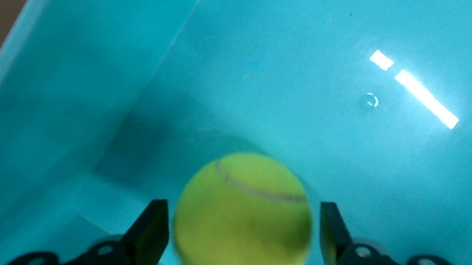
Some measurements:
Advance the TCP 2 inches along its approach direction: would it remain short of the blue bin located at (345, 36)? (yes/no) no
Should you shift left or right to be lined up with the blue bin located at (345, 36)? right
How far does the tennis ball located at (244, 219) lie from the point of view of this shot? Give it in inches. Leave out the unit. 5.8
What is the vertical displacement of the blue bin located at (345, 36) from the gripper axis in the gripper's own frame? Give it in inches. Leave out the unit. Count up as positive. 3.5
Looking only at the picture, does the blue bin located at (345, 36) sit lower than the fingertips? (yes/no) no
